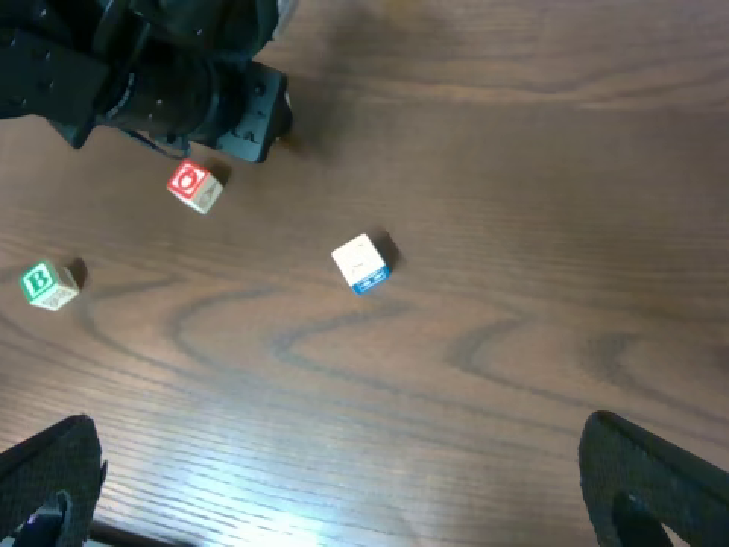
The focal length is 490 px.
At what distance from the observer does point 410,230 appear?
1.309 feet

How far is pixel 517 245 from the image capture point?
0.383 m

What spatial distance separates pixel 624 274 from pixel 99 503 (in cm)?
43.4

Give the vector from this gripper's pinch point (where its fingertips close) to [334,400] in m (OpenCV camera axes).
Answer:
(-0.016, 0.061, 0.274)

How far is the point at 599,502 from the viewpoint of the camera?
93 mm

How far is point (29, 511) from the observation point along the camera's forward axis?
2.81 inches

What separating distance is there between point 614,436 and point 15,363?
488 mm

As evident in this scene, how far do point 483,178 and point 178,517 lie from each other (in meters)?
0.353

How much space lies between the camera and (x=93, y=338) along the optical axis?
1.358 ft

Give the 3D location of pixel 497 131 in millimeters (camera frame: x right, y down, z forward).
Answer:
(109, -117, 413)

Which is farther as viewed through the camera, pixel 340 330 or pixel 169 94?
pixel 340 330

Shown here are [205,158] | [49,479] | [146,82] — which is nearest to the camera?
[49,479]

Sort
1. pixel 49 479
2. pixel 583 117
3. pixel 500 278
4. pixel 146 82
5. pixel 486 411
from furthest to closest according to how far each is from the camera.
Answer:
pixel 583 117, pixel 500 278, pixel 486 411, pixel 146 82, pixel 49 479

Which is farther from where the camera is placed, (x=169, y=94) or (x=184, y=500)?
(x=184, y=500)

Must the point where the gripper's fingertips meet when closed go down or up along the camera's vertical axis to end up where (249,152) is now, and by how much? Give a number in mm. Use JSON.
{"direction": "up", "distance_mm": 119}

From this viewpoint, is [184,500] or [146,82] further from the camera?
[184,500]

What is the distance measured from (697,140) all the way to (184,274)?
0.421 m

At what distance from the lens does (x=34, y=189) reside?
471mm

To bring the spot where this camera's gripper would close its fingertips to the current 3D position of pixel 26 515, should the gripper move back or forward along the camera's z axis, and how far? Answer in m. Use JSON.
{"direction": "back", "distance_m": 0.024}

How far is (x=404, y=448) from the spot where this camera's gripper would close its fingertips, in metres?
0.275

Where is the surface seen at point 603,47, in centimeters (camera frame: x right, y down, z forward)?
(19.8, -18.8, 42.0)

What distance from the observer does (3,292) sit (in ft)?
1.449

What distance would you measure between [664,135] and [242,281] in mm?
351

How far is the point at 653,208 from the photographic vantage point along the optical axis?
376 millimetres

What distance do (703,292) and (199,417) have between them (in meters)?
0.379

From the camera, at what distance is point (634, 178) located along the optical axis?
1.260 feet

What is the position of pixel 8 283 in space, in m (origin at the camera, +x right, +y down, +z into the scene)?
(-0.339, 0.009, 0.444)
